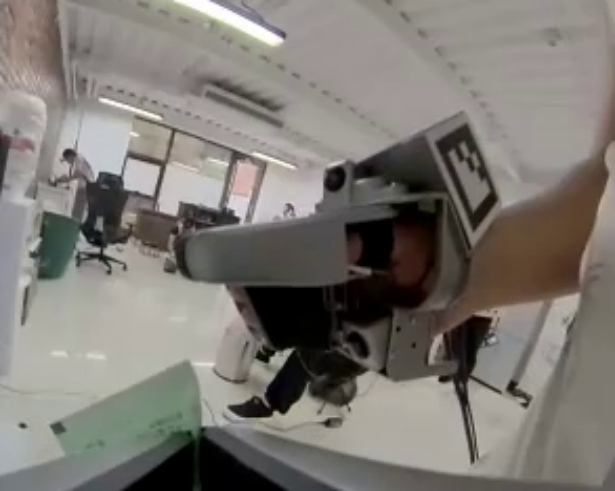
Identify whichever of the spot at pixel x=299, y=269 and the spot at pixel x=116, y=200 lies farther from the camera. Answer in a sentence.

Comparing the spot at pixel x=299, y=269 with the spot at pixel x=116, y=200, the object at greater depth is the spot at pixel x=116, y=200.

Identify whichever of the spot at pixel x=294, y=154 and the spot at pixel x=85, y=43 lies farther from the camera. Answer in a sentence.

Comparing the spot at pixel x=294, y=154 with the spot at pixel x=85, y=43, the object at greater depth is the spot at pixel x=294, y=154.

Identify whichever of the spot at pixel x=110, y=9 and the spot at pixel x=15, y=439 lies farther from the camera. Answer in a sentence.

Comparing the spot at pixel x=110, y=9 with the spot at pixel x=15, y=439, the object at greater depth is the spot at pixel x=110, y=9.

I'd like the distance from the camera to the spot at pixel x=410, y=282. No need to be exact. Answer in a sentence.

The distance between the lens and the spot at pixel x=410, y=282 is 0.2 meters.

How far is the spot at pixel x=15, y=439 away from the spot at pixel x=410, y=282? No need to be exact. Answer in a sentence.

A straight line from the spot at pixel x=15, y=439 to the spot at pixel x=410, y=282 would be 0.3 meters long.

distance from the spot at pixel x=294, y=154 to the spot at pixel x=85, y=43? No need to be exact. Answer in a sentence.

In the real scene, the spot at pixel x=294, y=154 and the spot at pixel x=85, y=43 are separated by 3.3 meters, point to point.

Judging from the image, how far is the spot at pixel x=110, y=9 from the spot at pixel x=299, y=269? No need to be exact. Answer in a sentence.

The segment joining the spot at pixel x=110, y=9 and the spot at pixel x=299, y=269 has a length of 3.6 meters.

